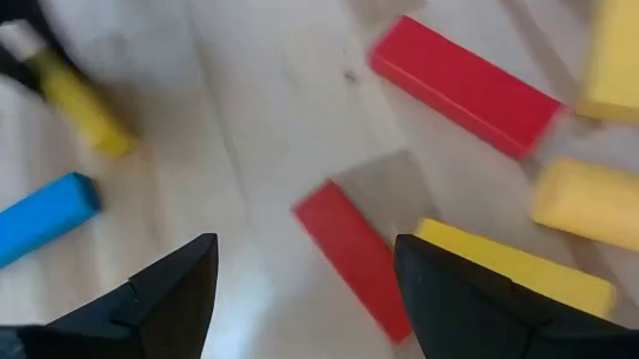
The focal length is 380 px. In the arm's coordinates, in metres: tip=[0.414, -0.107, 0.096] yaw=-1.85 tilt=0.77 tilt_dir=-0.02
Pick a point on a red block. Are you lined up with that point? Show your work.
Red block: pixel (357, 257)
Going straight down, the gripper lands at: (336, 287)
Offset right in the image ≈ 0.011 m
Offset up in the image ≈ 0.012 m
Image right, in the arm's axes = (cos(yaw), sin(yaw)) = (cos(-1.85), sin(-1.85)) = (-0.276, -0.961)
Image up, in the arm's axes = (-sin(yaw), cos(yaw)) = (0.961, -0.276)
Move = offset right * image right + offset up * image up = 0.011 * (-0.276, -0.961) + 0.012 * (0.961, -0.276) = (0.008, -0.014) m
Goal = tip + move = (0.414, -0.107) + (0.008, -0.014) = (0.422, -0.121) m
Length of the move = sqrt(0.008^2 + (-0.014)^2) = 0.016 m
Lined up (within 0.02 m)? 0.016 < 0.02, so yes
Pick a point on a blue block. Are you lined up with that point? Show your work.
Blue block: pixel (28, 220)
Going straight down, the gripper lands at: (336, 287)
Offset right in the image ≈ -0.161 m
Offset up in the image ≈ 0.036 m
Image right, in the arm's axes = (cos(yaw), sin(yaw)) = (cos(-1.85), sin(-1.85)) = (-0.276, -0.961)
Image up, in the arm's axes = (-sin(yaw), cos(yaw)) = (0.961, -0.276)
Move = offset right * image right + offset up * image up = -0.161 * (-0.276, -0.961) + 0.036 * (0.961, -0.276) = (0.079, 0.145) m
Goal = tip + move = (0.414, -0.107) + (0.079, 0.145) = (0.493, 0.038) m
Length of the move = sqrt(0.079^2 + 0.145^2) = 0.165 m
Lined up (within 0.02 m)? 0.165 >= 0.02, so no
